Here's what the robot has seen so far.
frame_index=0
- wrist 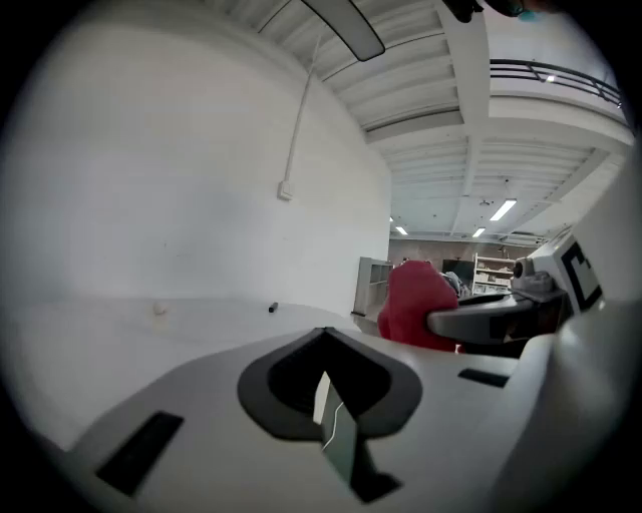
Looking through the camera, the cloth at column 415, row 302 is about 15 cm away.
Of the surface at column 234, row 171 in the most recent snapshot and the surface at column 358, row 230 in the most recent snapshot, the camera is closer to the surface at column 234, row 171 in the most recent snapshot.
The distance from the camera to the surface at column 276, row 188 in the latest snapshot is 75 cm.
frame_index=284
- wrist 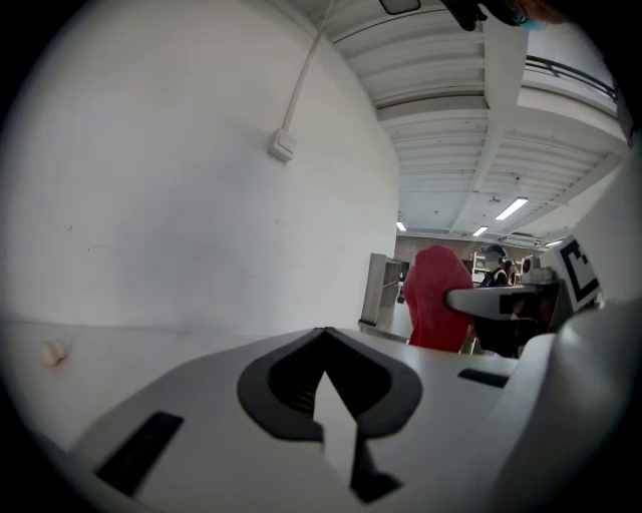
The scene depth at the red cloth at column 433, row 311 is 16 cm.
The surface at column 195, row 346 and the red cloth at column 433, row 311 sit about 43 cm from each other.
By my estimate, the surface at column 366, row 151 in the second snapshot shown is 97 cm from the camera.
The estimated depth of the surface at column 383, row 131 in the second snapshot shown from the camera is 129 cm.
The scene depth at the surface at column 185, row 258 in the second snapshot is 29 cm.
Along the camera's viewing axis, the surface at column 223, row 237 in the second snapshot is 36 cm out.
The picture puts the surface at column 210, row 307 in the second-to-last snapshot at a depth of 49 cm.
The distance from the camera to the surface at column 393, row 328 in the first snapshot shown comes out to 15 cm.
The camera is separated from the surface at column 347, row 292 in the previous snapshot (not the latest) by 137 cm.
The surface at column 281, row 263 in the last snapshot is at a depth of 53 cm.
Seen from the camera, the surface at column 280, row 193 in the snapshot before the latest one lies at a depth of 74 cm.
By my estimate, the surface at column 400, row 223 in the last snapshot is 441 cm from the camera.
